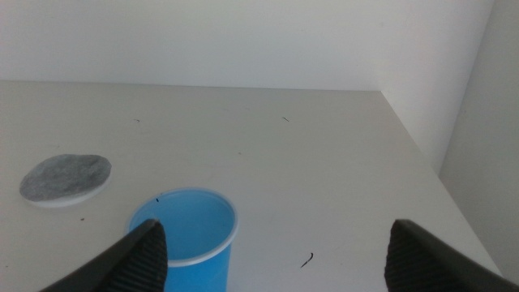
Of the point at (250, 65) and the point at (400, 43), the point at (250, 65) is lower.
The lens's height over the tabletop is 249 mm.
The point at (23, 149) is 0 mm above the tabletop.
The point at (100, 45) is 69 mm above the tabletop.
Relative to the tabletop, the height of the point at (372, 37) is 92 mm.
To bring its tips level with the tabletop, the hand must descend 161 mm.
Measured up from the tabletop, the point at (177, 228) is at 60 mm.
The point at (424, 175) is 0 mm above the tabletop.
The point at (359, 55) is 61 mm above the tabletop.
